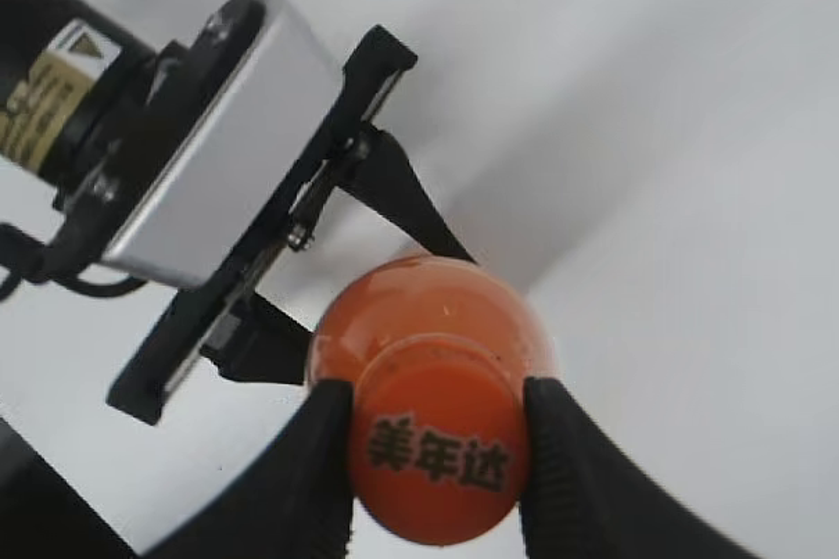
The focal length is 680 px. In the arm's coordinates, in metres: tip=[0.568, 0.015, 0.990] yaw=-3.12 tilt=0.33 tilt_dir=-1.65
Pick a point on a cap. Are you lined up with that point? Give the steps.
Cap: at (437, 455)
Going straight down, the gripper lands at: (440, 432)
Offset right in the picture ≈ -0.002 m
Offset up in the picture ≈ 0.003 m
Picture right, in the arm's axes = (cos(yaw), sin(yaw)) = (cos(-3.12), sin(-3.12)) = (-1.000, -0.022)
Picture up, in the arm's axes = (-sin(yaw), cos(yaw)) = (0.022, -1.000)
Move = offset right × picture right + offset up × picture up = -0.002 × (-1.000, -0.022) + 0.003 × (0.022, -1.000) = (0.002, -0.003) m
New position = tip + move = (0.568, 0.015) + (0.002, -0.003) = (0.570, 0.012) m
Distance to move = √(0.002² + (-0.003)²) = 0.004 m
Lined up (within 0.02 m)? 0.004 < 0.02, so yes
